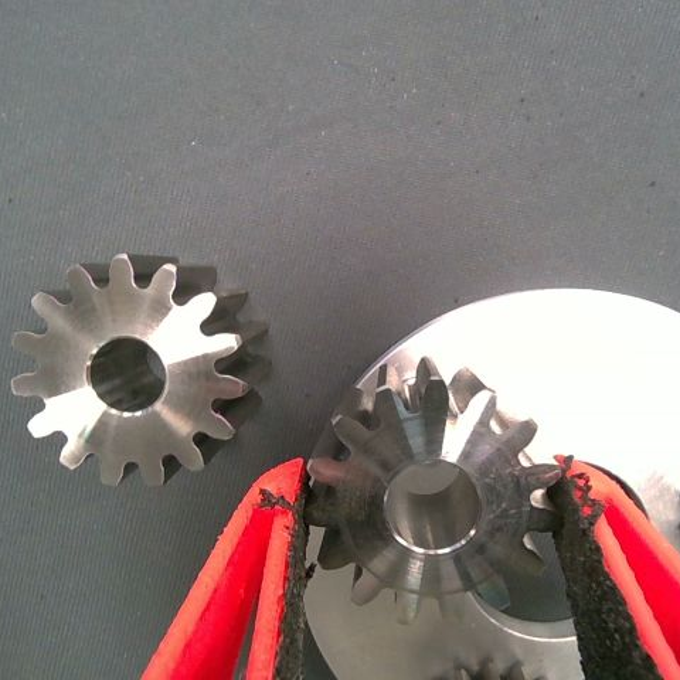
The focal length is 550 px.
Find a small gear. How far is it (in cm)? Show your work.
Position in the image: (139, 340)
Edges: (19, 350), (251, 390)
Size in the image = √((251 - 19)² + (390 - 350)²) = 235 px
Physical size ≈ 5.0 cm
Depth = focal length × physical size / size in the image = 550 × 5.0 / 235 = 11.7 cm
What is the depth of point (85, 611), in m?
0.15
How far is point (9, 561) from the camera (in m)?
0.15
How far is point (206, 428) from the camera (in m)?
0.12
